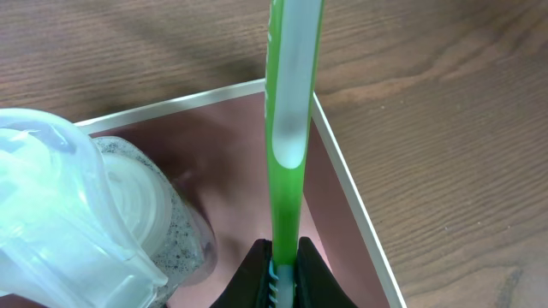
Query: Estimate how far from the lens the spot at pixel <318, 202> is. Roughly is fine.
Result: 20 cm
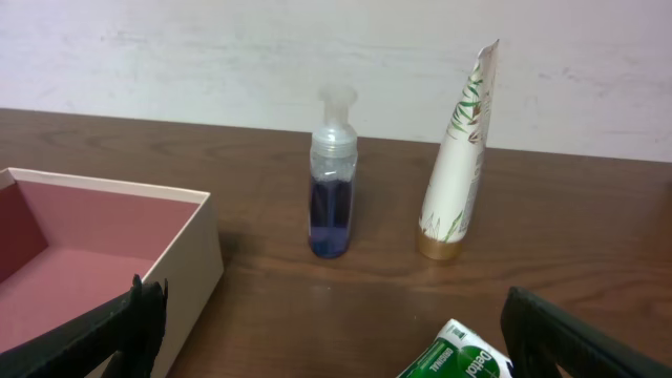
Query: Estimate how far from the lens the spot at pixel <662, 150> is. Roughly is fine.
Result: 58 cm
